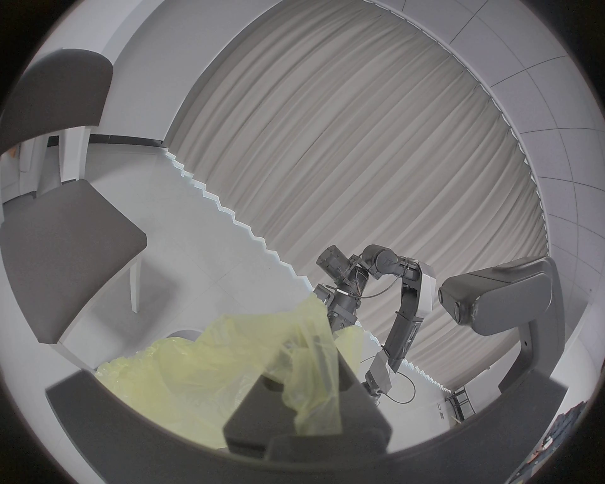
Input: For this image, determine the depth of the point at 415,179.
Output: 112.9 centimetres.
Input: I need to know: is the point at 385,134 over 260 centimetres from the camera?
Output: No.
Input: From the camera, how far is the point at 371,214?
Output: 128.7 centimetres.
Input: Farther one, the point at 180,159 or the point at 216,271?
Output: The point at 180,159.
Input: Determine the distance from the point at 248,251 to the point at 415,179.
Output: 153.5 centimetres.
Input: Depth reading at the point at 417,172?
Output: 111.1 centimetres.
